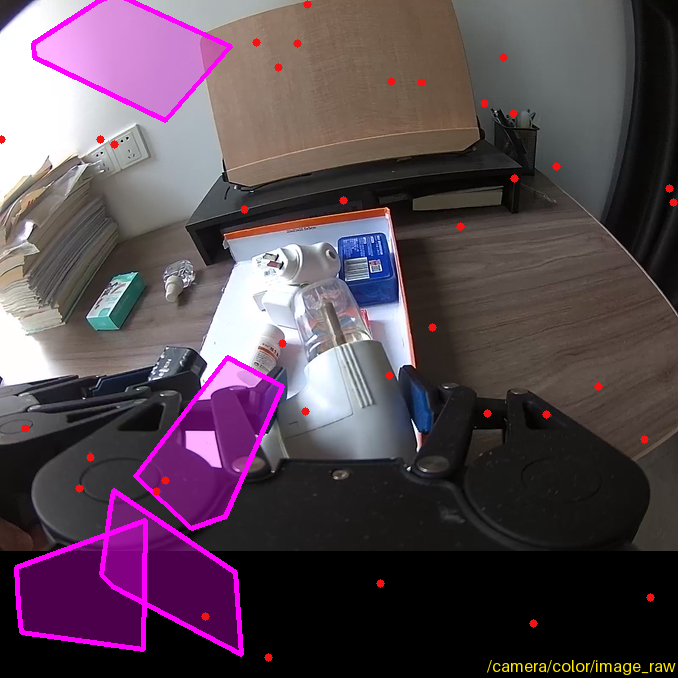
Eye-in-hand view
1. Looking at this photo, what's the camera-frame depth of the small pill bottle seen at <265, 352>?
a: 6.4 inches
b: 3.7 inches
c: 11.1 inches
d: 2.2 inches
c: 11.1 inches
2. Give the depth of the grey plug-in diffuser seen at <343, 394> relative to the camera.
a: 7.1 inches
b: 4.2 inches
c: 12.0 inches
b: 4.2 inches
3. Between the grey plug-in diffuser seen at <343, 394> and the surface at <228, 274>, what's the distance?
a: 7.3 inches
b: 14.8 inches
b: 14.8 inches
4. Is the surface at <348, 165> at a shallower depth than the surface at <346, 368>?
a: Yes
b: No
b: No
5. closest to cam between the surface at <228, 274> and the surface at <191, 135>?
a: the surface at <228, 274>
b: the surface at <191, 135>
a: the surface at <228, 274>
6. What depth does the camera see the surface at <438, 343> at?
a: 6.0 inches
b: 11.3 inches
b: 11.3 inches
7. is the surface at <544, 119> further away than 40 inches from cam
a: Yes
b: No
b: No
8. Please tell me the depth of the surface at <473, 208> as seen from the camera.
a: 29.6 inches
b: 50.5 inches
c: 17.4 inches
c: 17.4 inches
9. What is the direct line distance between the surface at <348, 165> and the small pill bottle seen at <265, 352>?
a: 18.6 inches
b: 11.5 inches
b: 11.5 inches
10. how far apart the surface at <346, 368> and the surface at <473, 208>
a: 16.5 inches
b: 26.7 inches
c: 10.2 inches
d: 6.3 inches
a: 16.5 inches
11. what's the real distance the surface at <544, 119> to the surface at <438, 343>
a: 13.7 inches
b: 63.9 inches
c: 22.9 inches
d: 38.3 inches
c: 22.9 inches
